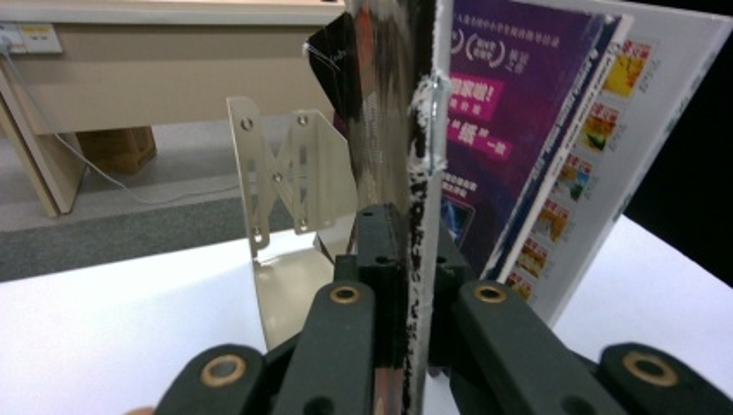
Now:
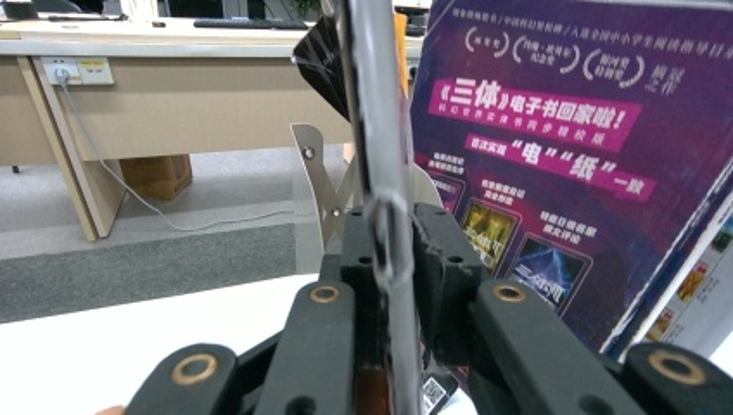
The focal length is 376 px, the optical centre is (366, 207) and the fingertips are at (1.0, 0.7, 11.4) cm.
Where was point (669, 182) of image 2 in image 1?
[520, 144]
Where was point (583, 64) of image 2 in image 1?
[466, 46]
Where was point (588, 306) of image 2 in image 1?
[472, 247]
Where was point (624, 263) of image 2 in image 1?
[494, 210]
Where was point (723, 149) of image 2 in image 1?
[550, 118]
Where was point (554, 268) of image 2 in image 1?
[449, 218]
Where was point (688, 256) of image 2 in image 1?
[534, 202]
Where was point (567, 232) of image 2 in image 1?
[458, 188]
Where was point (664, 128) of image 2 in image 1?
[517, 101]
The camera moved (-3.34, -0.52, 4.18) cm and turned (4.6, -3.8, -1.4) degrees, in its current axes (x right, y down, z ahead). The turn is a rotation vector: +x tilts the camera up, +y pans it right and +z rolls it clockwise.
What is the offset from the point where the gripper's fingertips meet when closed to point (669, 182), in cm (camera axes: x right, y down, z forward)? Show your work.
Match in image 1: (520, 144)
Lens distortion: small
Corrected for the turn = (520, 144) rotated by (-4.6, 3.8, 1.4) degrees = (549, 177)
Disparity in x = 549 - 669 = -120 px
Pixels from centre = 549 - 366 = 183 px
Depth = (focal length * move right - pixels from centre * move ahead) / disparity = (376 * (-3.34) - 183 * 4.18) / (-120) = (-1255.84 - 764.94) / (-120) = -2020.78 / (-120) = 16.8 cm
Right of the camera: about 13.7 cm
Down from the camera: about -1.1 cm
Offset = (right, down, depth) - fingertips = (13.7, -1.1, 16.8) - (1.0, 0.7, 11.4) = (12.7, -1.8, 5.4) cm
Between the fingers? no
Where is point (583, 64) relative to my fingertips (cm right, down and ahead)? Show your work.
Match in image 1: (466, 46)
Lens distortion: small
Corrected for the turn = (466, 46) rotated by (-4.6, 3.8, 1.4) degrees = (493, 81)
Disparity in x = 493 - 583 = -90 px
Pixels from centre = 493 - 366 = 127 px
Depth = (focal length * move right - pixels from centre * move ahead) / disparity = (376 * (-3.34) - 127 * 4.18) / (-90) = (-1255.84 - 530.86) / (-90) = -1786.7 / (-90) = 19.9 cm
Right of the camera = (x - centre x) * depth / focal length = (583 - 366) * 19.9 / 376 = 11.5 cm
Down from the camera = (y - centre y) * depth / focal length = (64 - 207) * 19.9 / 376 = -7.6 cm
Offset = (right, down, depth) - fingertips = (11.5, -7.6, 19.9) - (1.0, 0.7, 11.4) = (10.5, -8.3, 8.5) cm
Between the fingers? no
